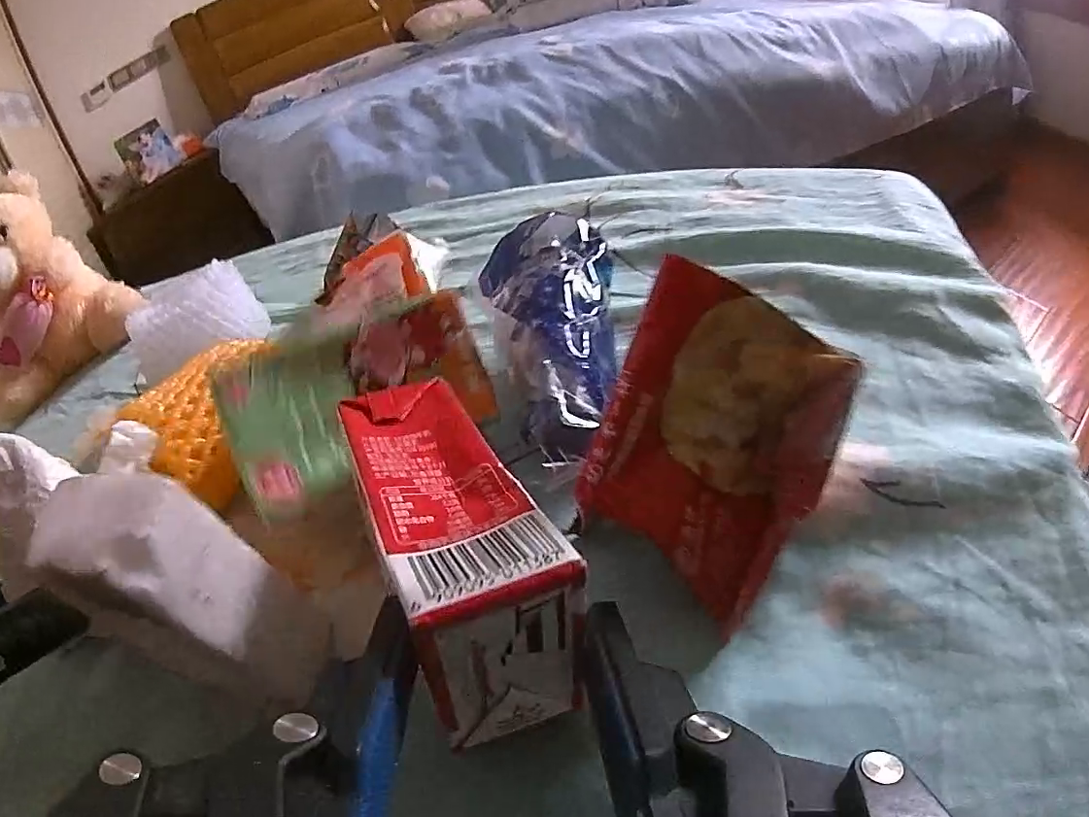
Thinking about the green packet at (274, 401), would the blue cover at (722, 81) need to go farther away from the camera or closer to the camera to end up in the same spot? Closer
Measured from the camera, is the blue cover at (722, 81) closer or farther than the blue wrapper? Farther
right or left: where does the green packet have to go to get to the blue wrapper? Right
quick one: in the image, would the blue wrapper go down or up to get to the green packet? Down
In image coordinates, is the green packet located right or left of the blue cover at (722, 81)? Left
